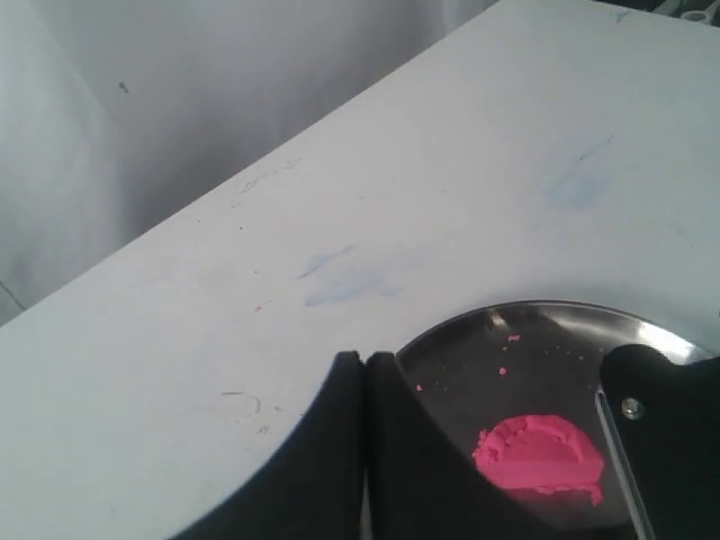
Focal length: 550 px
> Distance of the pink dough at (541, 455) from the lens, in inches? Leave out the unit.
12.1
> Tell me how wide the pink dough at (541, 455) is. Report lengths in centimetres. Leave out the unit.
4.1
